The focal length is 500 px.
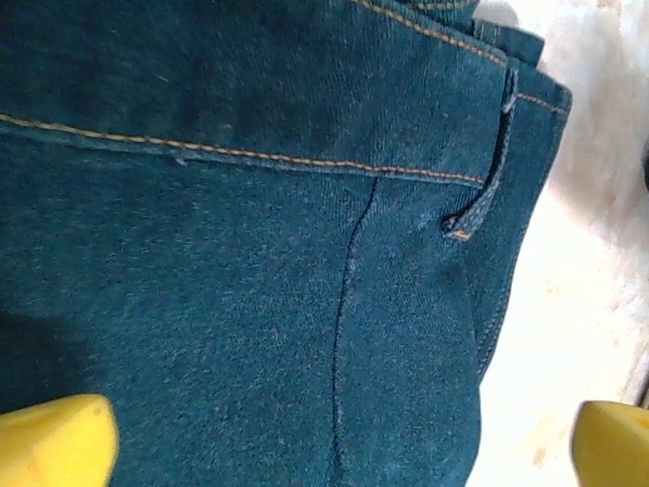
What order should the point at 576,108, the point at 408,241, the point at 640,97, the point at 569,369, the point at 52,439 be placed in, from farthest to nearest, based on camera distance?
the point at 569,369
the point at 640,97
the point at 576,108
the point at 408,241
the point at 52,439

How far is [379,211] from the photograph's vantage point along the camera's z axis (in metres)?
0.150

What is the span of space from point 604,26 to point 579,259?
148 mm

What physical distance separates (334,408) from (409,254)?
0.057 metres

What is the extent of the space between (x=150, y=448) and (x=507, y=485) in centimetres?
32.4

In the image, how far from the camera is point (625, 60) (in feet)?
0.986

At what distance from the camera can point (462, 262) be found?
19.3cm

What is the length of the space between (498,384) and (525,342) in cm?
3.3

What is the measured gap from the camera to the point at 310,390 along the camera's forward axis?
15.3 cm

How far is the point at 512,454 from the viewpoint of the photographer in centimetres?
34.9

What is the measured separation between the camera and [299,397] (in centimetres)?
15.0

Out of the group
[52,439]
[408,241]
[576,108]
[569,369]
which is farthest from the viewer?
[569,369]

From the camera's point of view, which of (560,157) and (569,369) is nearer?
(560,157)

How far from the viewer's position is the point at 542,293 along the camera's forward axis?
12.21 inches

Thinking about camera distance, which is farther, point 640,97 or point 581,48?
point 640,97

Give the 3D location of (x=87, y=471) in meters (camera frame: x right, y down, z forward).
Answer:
(-0.041, 0.040, 0.087)

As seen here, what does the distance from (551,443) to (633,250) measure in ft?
0.573

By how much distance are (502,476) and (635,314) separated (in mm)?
223

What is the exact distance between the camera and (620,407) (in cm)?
8.4

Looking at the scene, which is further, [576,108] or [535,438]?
[535,438]

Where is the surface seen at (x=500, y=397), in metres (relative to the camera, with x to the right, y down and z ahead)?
(0.112, 0.098, 0.311)

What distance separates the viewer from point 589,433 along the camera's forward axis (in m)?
0.087

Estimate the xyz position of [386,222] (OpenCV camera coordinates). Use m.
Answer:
(0.019, -0.006, 0.154)
